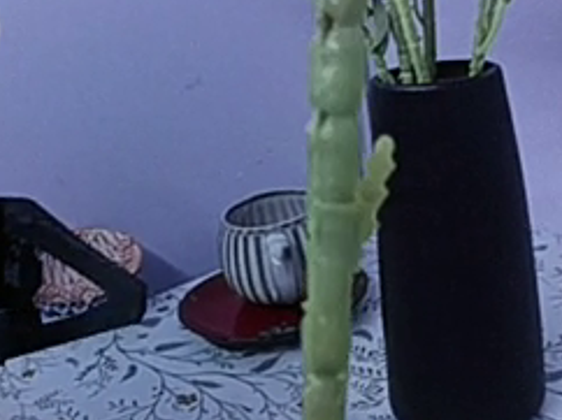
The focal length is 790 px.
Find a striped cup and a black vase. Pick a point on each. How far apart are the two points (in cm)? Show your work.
Striped cup: at (263, 233), depth ≈ 60.8 cm
Black vase: at (458, 284), depth ≈ 41.7 cm
Difference in the image plane ≈ 12.1 cm
Depth difference = 60.8 - 41.7 = 19.1 cm
Total distance = √(difference in the image plane² + depth difference²) = √(12.1² + 19.1²) = 22.6 cm
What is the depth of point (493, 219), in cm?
40.5
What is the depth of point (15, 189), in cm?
70.0
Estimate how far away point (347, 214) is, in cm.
7.1
